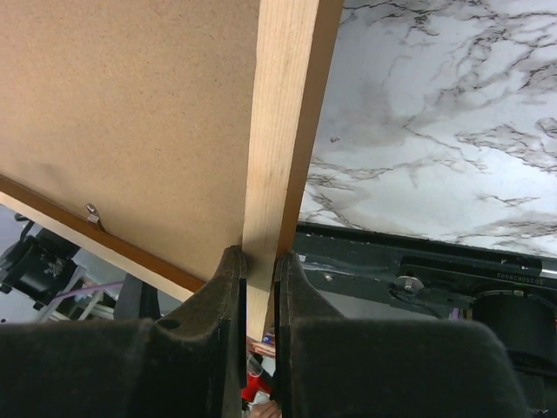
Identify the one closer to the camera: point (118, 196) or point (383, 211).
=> Point (118, 196)
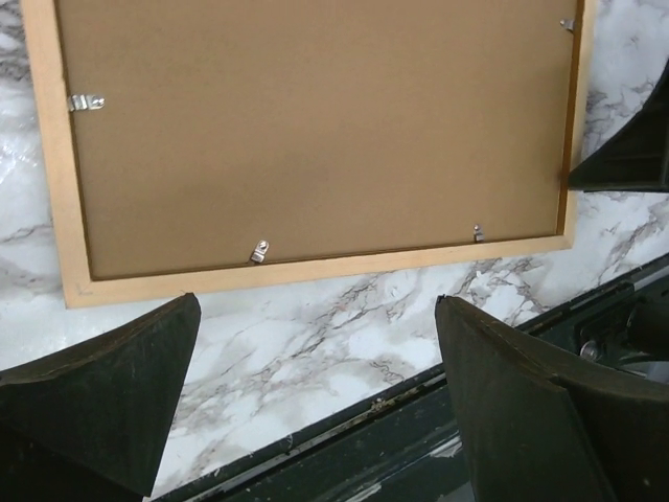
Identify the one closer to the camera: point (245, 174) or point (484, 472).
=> Point (484, 472)
